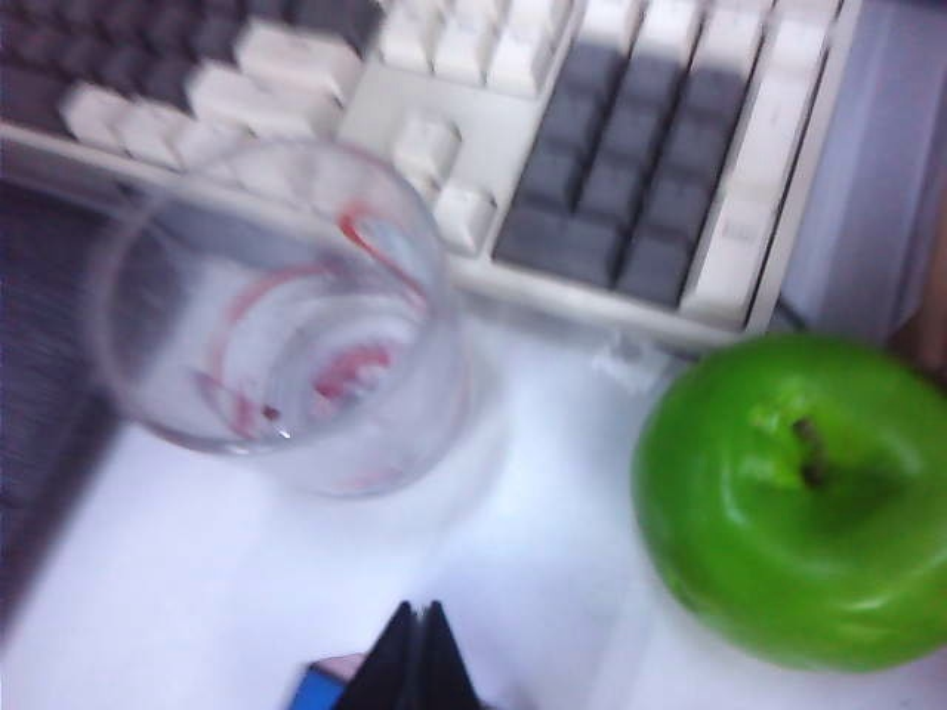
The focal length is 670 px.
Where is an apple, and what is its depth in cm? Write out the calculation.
Pixel: (790, 465)
Edges: (789, 336), (789, 664)
Apparent size = 664 - 336 = 328 px
Physical size ~ 7.3 cm
Depth = focal length * physical size / apparent size = 670 * 7.3 / 328 = 14.9 cm
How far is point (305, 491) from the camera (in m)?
0.220
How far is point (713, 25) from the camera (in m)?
0.204
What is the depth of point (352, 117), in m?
0.222
